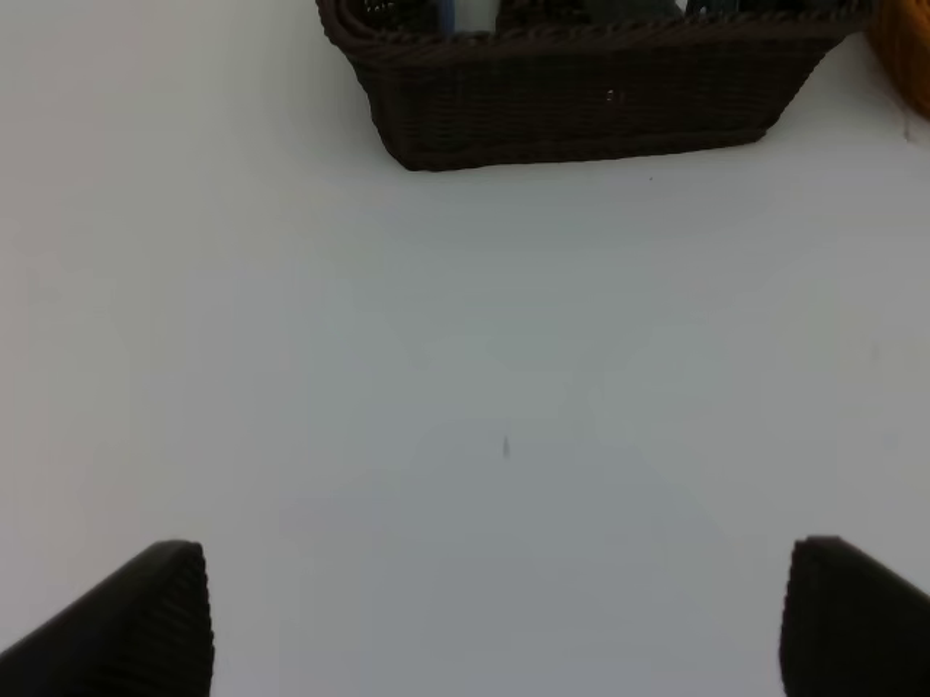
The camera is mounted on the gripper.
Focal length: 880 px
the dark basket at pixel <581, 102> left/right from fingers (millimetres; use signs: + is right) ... 60
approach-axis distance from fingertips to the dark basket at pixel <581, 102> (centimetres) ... 41
